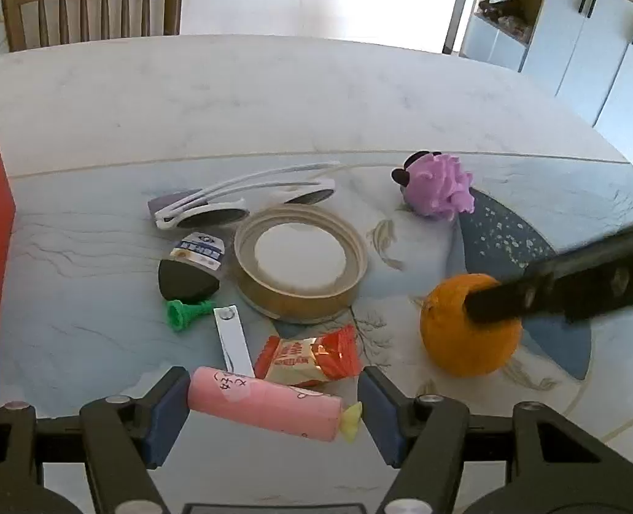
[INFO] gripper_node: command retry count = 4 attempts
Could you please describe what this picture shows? A gripper's dark jaws are around a pink cylindrical item on a marble-patterned table, with assorted small objects nearby and a chair and cabinets in the background.
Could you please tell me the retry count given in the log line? The retry count is 4 attempts.
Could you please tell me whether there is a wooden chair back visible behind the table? Yes, part of a wooden chair back is visible behind the table.
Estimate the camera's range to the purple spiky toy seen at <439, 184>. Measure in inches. 12.2 inches
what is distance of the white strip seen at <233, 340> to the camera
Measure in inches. 8.8 inches
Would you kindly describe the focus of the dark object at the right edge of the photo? Blurry and out of focus.
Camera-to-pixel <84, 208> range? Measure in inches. 11.3 inches
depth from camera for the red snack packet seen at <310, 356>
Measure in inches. 8.2 inches
